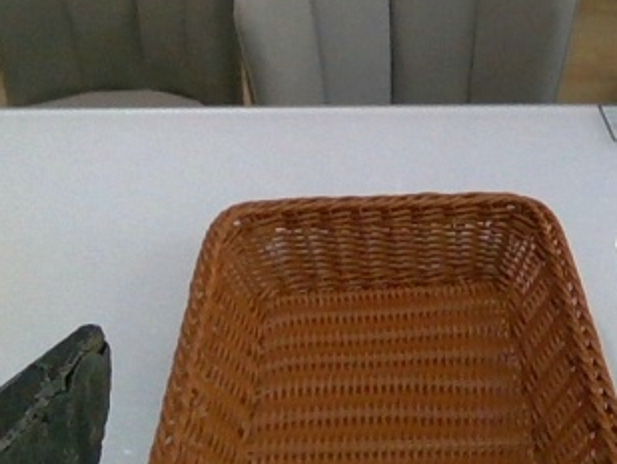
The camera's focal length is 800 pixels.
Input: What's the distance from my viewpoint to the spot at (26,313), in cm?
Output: 60.7 centimeters
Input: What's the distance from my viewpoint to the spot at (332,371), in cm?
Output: 52.4 centimeters
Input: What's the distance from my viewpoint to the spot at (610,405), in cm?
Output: 41.3 centimeters
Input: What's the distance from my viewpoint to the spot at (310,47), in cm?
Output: 108.2 centimeters
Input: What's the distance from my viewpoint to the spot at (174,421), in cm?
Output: 43.6 centimeters
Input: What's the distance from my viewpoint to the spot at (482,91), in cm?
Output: 109.1 centimeters
